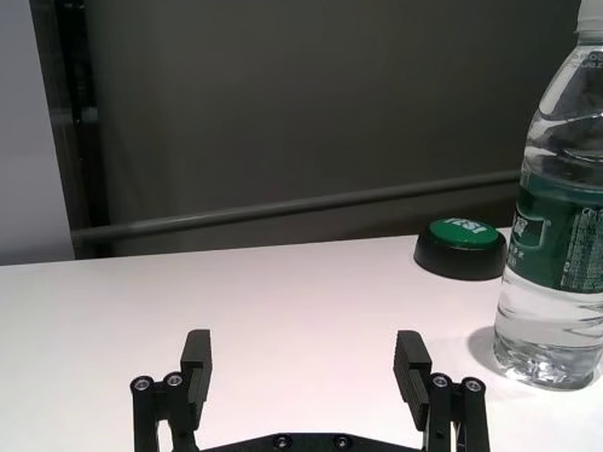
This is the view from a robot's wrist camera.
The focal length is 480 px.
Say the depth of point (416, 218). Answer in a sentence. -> In this image, the depth of point (416, 218) is roughly 1129 millimetres.
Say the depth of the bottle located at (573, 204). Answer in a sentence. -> In this image, the depth of the bottle located at (573, 204) is roughly 265 millimetres.
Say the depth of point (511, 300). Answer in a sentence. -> In this image, the depth of point (511, 300) is roughly 305 millimetres.
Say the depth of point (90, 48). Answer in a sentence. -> In this image, the depth of point (90, 48) is roughly 800 millimetres.
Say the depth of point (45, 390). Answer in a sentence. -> In this image, the depth of point (45, 390) is roughly 296 millimetres.
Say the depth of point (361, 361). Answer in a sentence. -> In this image, the depth of point (361, 361) is roughly 329 millimetres.
